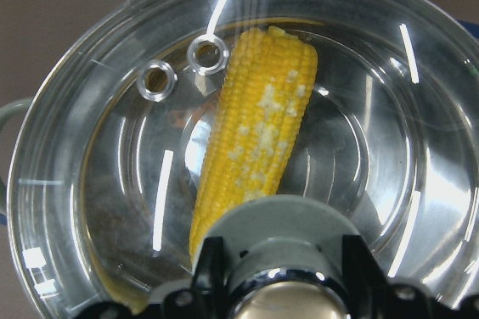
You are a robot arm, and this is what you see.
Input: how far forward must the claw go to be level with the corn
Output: roughly 7.2 centimetres
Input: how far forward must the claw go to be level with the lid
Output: roughly 10.6 centimetres
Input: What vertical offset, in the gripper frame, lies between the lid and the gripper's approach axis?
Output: up: 3.5 centimetres
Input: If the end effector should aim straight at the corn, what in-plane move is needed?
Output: left: 1.1 centimetres, then up: 3.6 centimetres
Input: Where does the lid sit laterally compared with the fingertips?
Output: right: 7.7 centimetres
